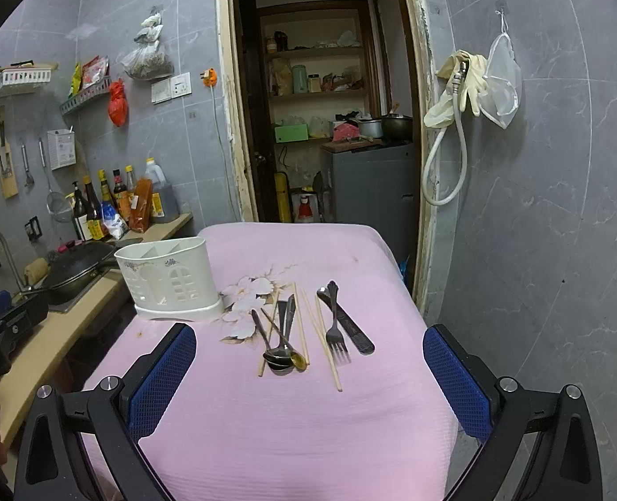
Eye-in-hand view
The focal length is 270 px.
From where the picture was taken, the spot at pixel (158,451) is about 0.203 metres away.
Measured from the camera, the spot at pixel (111,275) is 0.578 metres away.
The distance between the lens and the spot at pixel (385,89) is 1.745 metres.
